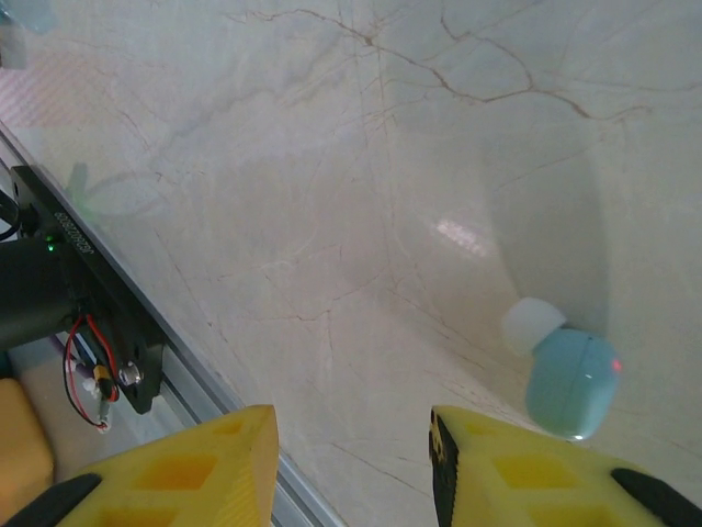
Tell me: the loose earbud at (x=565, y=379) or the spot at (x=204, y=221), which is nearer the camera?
the loose earbud at (x=565, y=379)
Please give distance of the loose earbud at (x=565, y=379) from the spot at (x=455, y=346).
~30 millimetres
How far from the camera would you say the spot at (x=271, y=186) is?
~137 millimetres
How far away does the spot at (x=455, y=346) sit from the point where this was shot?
~106 millimetres
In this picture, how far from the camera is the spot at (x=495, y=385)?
~102 millimetres
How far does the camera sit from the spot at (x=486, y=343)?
~101 millimetres
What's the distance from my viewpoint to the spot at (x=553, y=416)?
~82 millimetres
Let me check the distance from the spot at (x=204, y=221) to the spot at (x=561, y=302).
~131 millimetres
